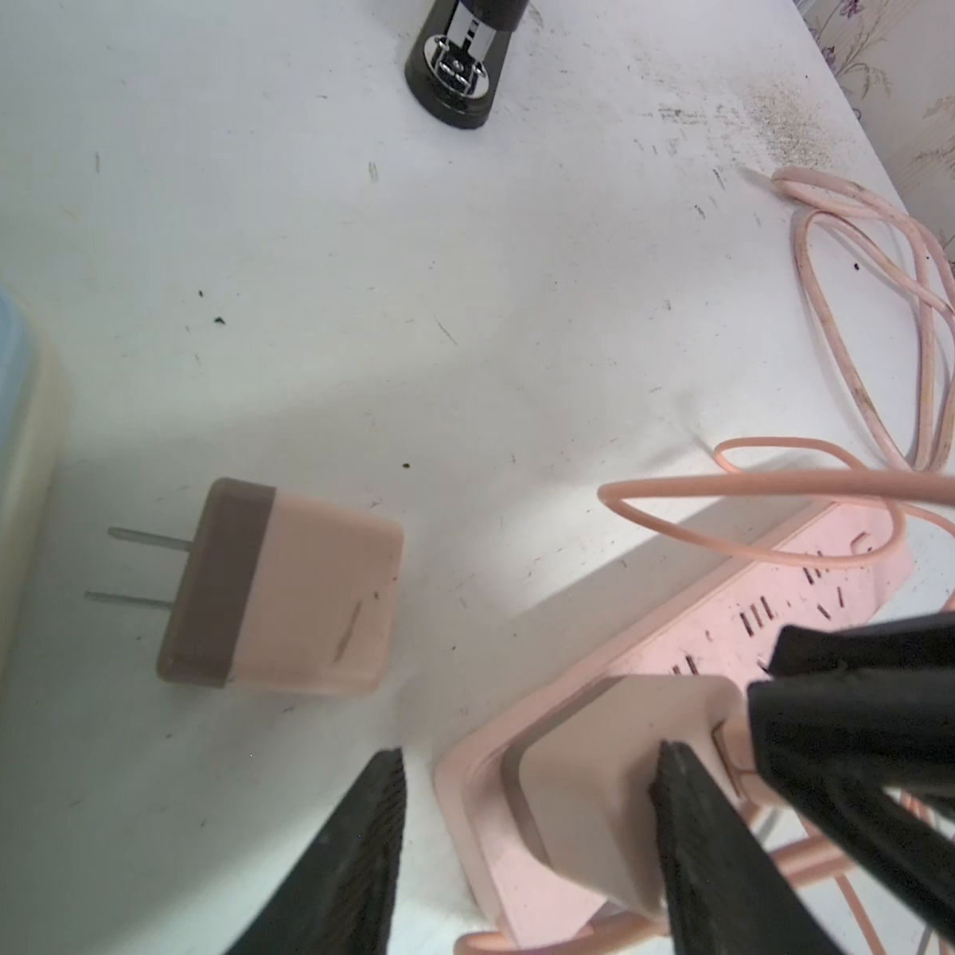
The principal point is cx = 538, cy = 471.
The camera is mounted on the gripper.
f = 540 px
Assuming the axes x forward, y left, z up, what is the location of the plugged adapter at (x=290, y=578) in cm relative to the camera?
(11.8, 5.4, -2.2)
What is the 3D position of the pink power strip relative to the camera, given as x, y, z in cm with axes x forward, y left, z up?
(17.3, -5.9, -4.8)
